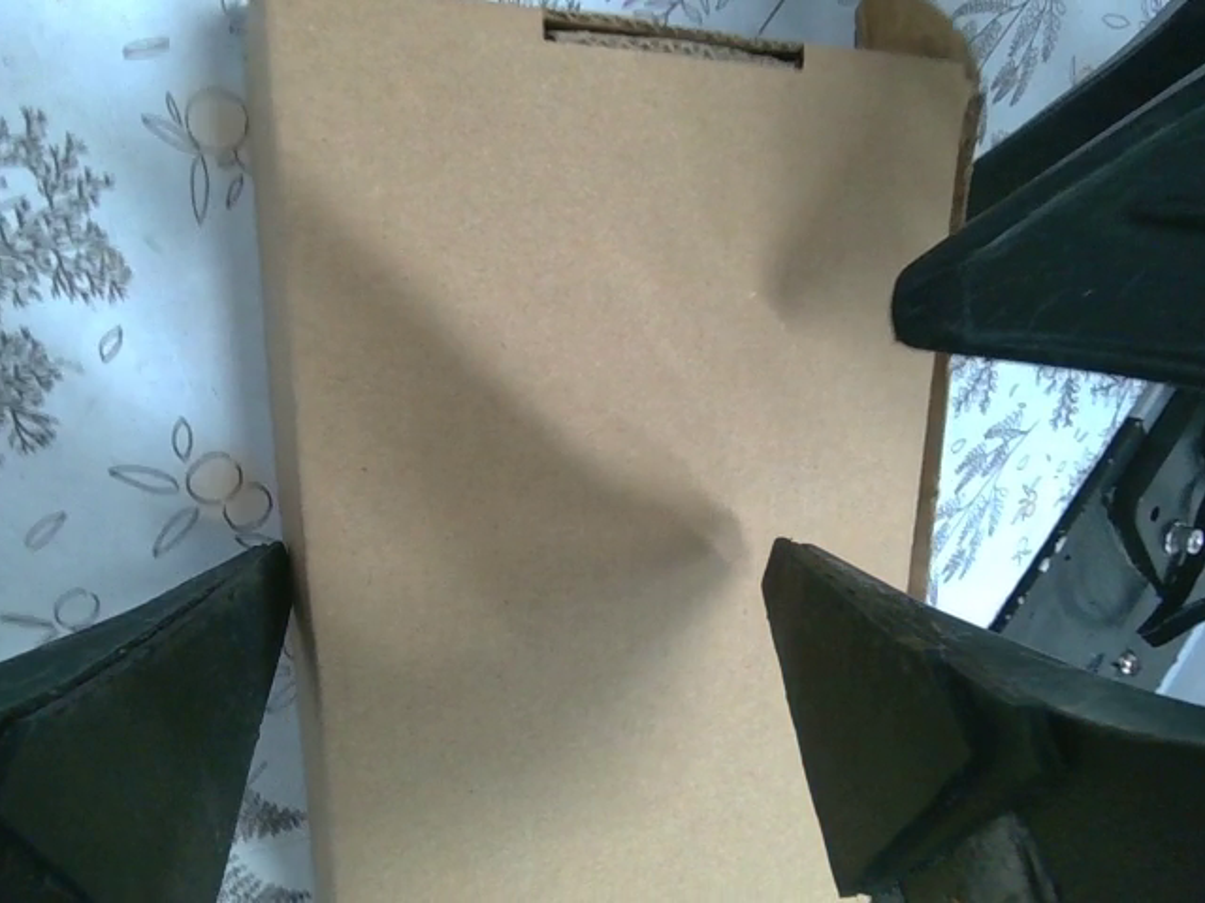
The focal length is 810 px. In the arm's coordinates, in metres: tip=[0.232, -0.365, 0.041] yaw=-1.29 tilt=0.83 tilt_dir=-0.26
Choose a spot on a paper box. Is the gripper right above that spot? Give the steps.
Paper box: pixel (597, 211)
Where the gripper would land: (538, 561)
Offset right in the picture ≈ 0.004 m
Offset up in the picture ≈ 0.062 m
Picture right, in the arm's axes = (cos(yaw), sin(yaw)) = (cos(-1.29), sin(-1.29)) = (0.277, -0.961)
Picture up, in the arm's axes = (-sin(yaw), cos(yaw)) = (0.961, 0.277)
Move = offset right × picture right + offset up × picture up = 0.004 × (0.277, -0.961) + 0.062 × (0.961, 0.277) = (0.061, 0.013) m
New position = tip + move = (0.232, -0.365) + (0.061, 0.013) = (0.293, -0.352) m
Distance to move = √(0.061² + 0.013²) = 0.062 m
Lined up (within 0.02 m)? 0.062 ≥ 0.02, so no
